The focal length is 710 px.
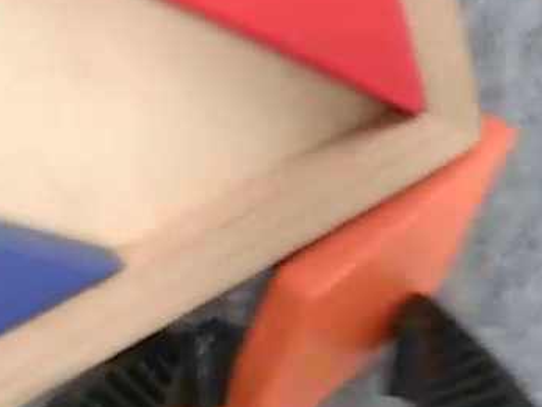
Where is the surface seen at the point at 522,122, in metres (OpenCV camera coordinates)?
(0.046, -0.015, 0.132)

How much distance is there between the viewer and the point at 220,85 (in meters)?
0.10

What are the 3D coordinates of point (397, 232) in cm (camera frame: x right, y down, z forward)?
(2.0, 0.5, 11.3)

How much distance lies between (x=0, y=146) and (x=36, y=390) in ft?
0.11

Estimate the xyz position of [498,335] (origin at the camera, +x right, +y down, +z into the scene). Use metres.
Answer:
(0.046, 0.027, 0.144)

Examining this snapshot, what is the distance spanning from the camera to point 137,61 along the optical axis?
96 mm

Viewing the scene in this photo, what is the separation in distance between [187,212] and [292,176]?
0.02 meters

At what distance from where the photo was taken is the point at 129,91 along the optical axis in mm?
97

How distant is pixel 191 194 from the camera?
106 millimetres

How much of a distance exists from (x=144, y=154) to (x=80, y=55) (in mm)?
16

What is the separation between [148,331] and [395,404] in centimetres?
5.7

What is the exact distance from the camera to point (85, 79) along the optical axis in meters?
0.09

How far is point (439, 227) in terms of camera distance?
121mm

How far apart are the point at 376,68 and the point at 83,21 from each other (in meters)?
0.04

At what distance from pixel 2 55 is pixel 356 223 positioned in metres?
0.06

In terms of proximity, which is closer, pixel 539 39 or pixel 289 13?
pixel 289 13

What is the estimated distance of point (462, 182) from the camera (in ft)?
0.39

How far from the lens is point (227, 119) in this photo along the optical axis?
105 mm

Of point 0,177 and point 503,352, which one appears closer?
point 0,177

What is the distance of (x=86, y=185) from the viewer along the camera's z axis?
0.322ft
